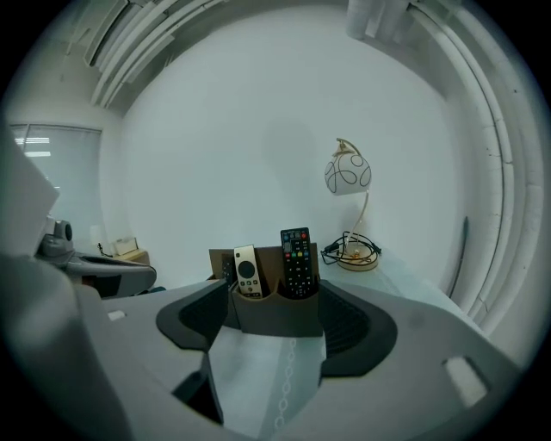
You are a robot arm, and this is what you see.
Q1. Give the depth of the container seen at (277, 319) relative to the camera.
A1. 7.8 inches

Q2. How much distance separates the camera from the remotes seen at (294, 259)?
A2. 8.4 inches

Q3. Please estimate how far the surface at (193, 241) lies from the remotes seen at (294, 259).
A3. 32.0 inches

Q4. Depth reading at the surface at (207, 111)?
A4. 23.7 inches

